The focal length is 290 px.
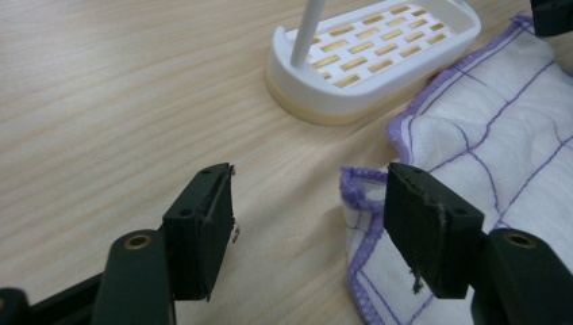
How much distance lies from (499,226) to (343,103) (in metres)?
0.104

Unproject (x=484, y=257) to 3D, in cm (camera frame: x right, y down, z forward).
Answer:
(4.4, 2.1, 6.4)

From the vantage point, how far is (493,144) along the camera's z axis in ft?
0.585

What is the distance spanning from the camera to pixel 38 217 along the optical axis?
114 millimetres

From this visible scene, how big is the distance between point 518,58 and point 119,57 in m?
0.293

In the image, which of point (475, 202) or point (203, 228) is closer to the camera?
point (203, 228)

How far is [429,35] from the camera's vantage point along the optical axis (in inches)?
8.22

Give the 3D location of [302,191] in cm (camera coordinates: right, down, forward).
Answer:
(0.7, 1.4, 14.1)

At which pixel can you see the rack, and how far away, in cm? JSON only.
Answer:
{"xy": [377, 54], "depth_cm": 18.6}

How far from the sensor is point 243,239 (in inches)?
4.90

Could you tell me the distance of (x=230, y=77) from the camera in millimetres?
170

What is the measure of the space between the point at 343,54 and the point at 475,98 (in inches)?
3.94

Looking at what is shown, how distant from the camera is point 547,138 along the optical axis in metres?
0.194

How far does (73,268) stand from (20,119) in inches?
3.03

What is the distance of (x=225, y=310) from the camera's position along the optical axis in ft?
0.360

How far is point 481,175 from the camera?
0.166 m

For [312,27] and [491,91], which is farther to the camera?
[491,91]

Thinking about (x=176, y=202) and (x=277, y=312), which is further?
(x=277, y=312)

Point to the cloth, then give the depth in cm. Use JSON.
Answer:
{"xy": [487, 136], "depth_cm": 18.1}
